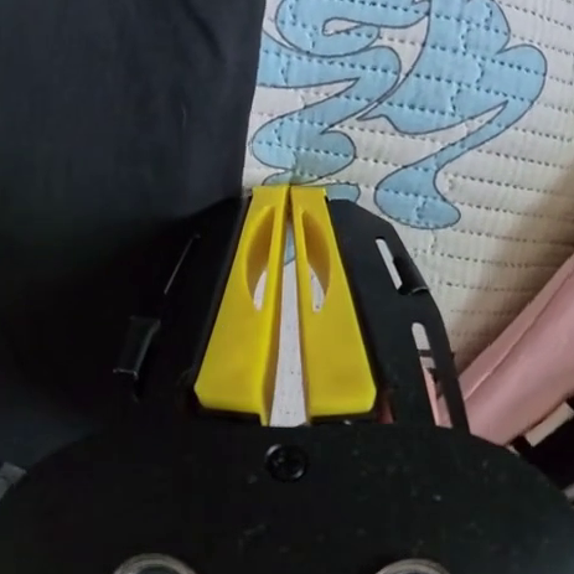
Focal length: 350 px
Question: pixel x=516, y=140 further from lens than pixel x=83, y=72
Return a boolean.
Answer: true

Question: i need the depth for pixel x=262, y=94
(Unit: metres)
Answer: It's about 0.170 m away.

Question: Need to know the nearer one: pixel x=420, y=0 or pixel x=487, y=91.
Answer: The nearer one is pixel x=420, y=0.

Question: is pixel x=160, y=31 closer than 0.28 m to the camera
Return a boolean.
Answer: true

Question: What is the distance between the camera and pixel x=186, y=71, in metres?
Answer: Approximately 0.154 m.

